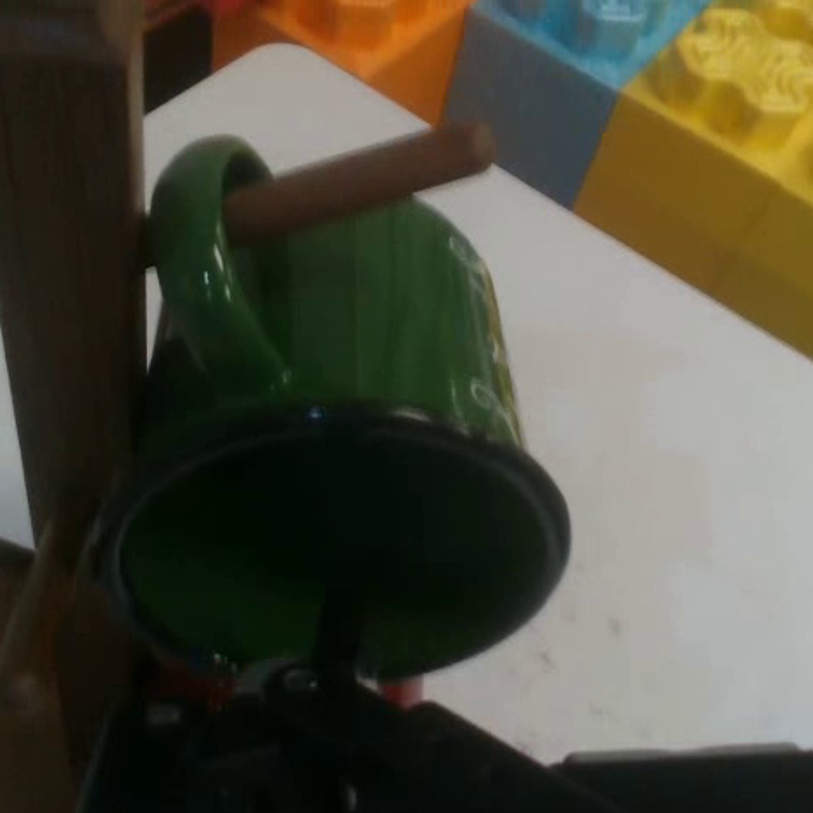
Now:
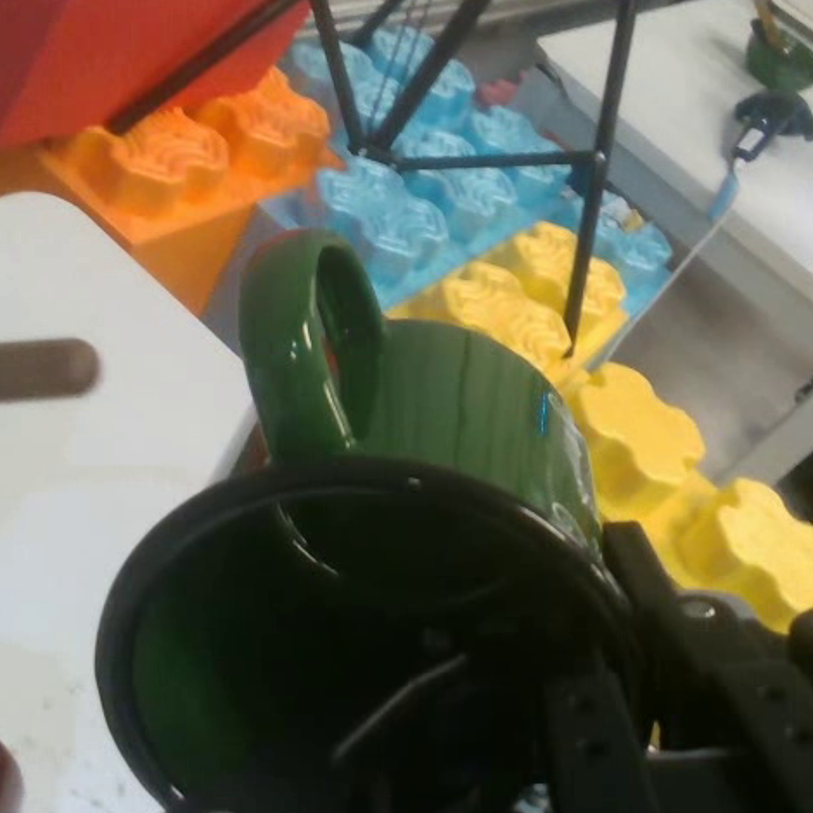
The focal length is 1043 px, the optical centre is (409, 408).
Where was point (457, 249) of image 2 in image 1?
[685, 2]
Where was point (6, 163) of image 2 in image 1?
[229, 26]
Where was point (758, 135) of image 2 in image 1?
out of view
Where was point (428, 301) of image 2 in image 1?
[664, 65]
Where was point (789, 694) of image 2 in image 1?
on the gripper
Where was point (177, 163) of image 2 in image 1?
out of view
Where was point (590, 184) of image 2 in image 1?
out of view
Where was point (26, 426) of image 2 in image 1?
hidden
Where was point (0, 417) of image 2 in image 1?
hidden
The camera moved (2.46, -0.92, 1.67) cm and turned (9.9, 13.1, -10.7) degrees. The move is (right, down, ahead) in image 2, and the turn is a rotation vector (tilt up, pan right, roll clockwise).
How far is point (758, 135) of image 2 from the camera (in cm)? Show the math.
Same point in image 1: out of view, so can't triangulate
Depth ≈ 161.5 cm
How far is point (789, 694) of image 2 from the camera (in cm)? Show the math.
Same point in image 1: it moves with the camera, so can't triangulate
Depth ≈ 10.8 cm
